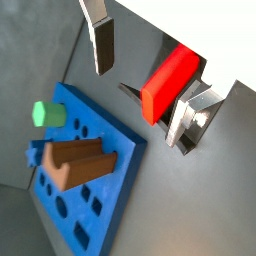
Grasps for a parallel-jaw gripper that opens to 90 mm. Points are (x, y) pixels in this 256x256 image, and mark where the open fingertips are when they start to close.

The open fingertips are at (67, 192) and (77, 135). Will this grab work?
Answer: Yes

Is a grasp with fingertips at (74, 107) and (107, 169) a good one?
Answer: No

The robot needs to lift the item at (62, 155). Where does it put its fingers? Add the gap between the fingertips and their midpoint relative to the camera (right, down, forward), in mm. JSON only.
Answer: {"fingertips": [[61, 132], [88, 195]], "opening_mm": 85, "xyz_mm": [-73, 35, 222]}

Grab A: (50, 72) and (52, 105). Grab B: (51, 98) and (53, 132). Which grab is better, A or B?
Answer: B

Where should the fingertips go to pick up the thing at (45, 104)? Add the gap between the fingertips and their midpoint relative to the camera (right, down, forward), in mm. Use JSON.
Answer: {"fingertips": [[52, 133], [53, 96]], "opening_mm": 59, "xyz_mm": [-154, -23, 332]}

